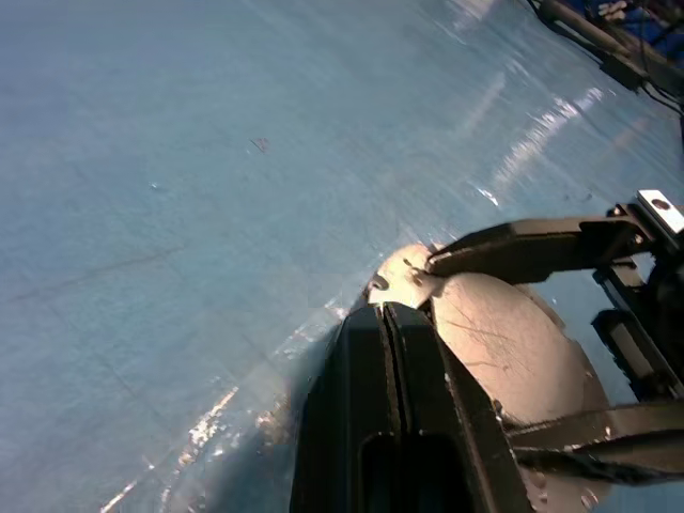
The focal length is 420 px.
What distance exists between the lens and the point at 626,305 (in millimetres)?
144

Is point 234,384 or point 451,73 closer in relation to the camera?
point 234,384

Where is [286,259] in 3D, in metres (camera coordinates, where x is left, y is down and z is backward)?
(0.019, -0.001, -0.141)

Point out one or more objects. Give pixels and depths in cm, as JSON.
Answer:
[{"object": "lid", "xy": [502, 342], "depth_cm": 12.5}]

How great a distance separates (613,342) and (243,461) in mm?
126

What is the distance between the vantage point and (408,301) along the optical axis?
0.417 ft

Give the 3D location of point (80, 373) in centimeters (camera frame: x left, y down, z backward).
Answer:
(5.9, 2.5, -9.3)

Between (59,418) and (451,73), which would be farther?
(451,73)

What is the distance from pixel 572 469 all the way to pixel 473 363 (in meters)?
0.033

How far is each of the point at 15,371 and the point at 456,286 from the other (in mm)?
116

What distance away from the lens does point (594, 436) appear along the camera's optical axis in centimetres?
9.3

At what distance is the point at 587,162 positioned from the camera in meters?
0.342

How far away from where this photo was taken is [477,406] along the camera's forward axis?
68 mm

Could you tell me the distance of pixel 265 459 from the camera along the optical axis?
0.097 metres

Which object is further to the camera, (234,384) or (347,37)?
(347,37)

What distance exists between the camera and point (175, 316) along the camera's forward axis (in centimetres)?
11.1

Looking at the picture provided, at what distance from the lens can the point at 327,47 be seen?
0.883 feet

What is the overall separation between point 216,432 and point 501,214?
190 mm
